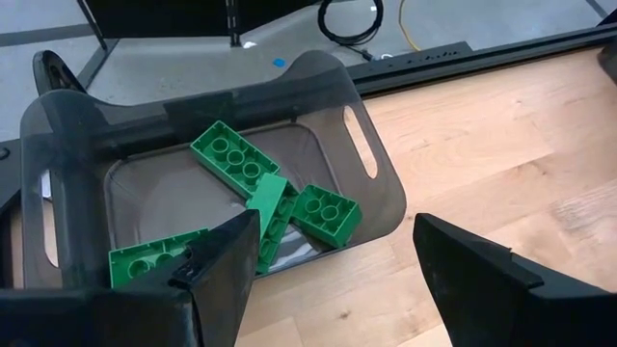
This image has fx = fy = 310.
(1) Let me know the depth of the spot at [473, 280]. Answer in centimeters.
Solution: 7.3
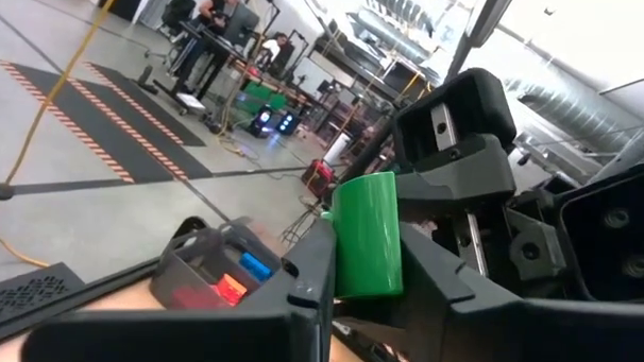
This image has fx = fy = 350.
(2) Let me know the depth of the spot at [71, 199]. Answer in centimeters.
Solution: 179.7
